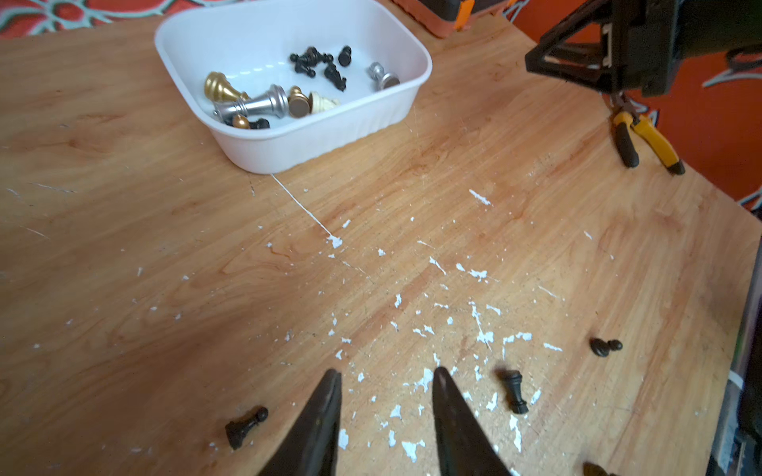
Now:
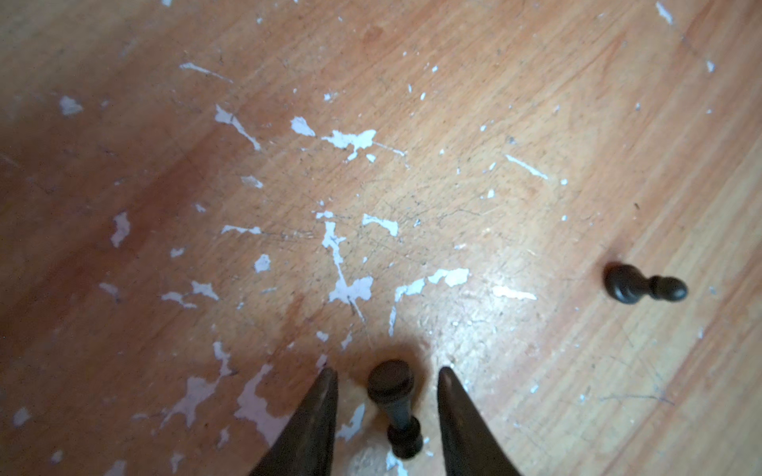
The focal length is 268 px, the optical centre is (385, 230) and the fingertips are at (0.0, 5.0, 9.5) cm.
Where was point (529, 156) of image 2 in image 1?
[547, 286]
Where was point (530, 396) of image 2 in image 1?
[569, 400]
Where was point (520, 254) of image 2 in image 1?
[552, 329]
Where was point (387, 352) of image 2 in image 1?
[503, 367]
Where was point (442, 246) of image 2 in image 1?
[519, 322]
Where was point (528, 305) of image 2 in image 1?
[559, 353]
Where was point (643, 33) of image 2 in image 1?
[581, 242]
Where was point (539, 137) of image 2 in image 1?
[549, 279]
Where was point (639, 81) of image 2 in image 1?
[585, 260]
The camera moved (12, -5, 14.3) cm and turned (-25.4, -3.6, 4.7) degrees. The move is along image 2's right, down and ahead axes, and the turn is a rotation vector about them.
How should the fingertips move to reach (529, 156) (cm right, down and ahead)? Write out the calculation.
Same point in image 1: (547, 286)
Lens distortion: small
With the camera's turn undone = (547, 286) rotated by (25.4, 3.6, -4.7) degrees = (574, 150)
Parallax in x = 574 - 529 = 45 px
Pixels from centre = 574 - 385 = 189 px
Depth = (focal length * move right - pixels from centre * move ahead) / parallax = (268 * 12 - 189 * 14.3) / 45 = (3216 - 2702.7) / 45 = 513.3 / 45 = 11.4 cm
Right of the camera: about 6.2 cm
Down from the camera: about -2.9 cm
From the fingertips = (right, down, depth) - fingertips = (6.2, -2.9, 11.4) - (0.0, 5.0, 9.5) = (6.2, -7.9, 1.9) cm
Would closing now pinch that exact spot? no
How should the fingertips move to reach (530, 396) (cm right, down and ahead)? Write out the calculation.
Same point in image 1: (569, 400)
Lens distortion: small
With the camera's turn undone = (569, 400) rotated by (25.4, 3.6, -4.7) degrees = (573, 253)
Parallax in y = 253 - 396 = -143 px
Pixels from centre = 253 - 230 = 23 px
Depth = (focal length * move down - pixels from centre * move ahead) / parallax = (268 * (-5) - 23 * 14.3) / (-143) = (-1340 - 328.9) / (-143) = -1668.9 / (-143) = 11.7 cm
Right of the camera: about 6.3 cm
Down from the camera: about 6.8 cm
From the fingertips = (right, down, depth) - fingertips = (6.3, 6.8, 11.7) - (0.0, 5.0, 9.5) = (6.3, 1.8, 2.2) cm
Would closing now pinch that exact spot? no
